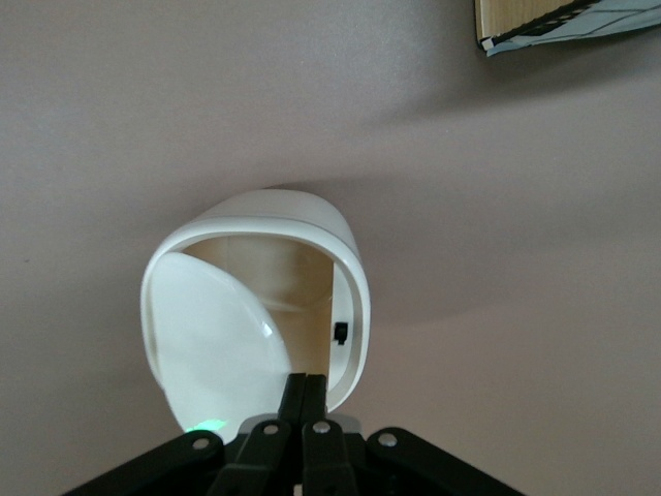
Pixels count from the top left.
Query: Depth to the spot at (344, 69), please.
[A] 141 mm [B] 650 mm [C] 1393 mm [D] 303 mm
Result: [D]
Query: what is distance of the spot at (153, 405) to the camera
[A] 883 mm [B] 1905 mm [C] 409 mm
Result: [C]
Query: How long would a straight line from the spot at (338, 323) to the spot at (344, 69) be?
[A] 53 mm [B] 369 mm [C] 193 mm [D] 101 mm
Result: [C]
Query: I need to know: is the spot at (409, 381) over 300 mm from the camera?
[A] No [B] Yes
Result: [B]
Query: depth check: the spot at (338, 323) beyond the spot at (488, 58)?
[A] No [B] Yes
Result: [A]
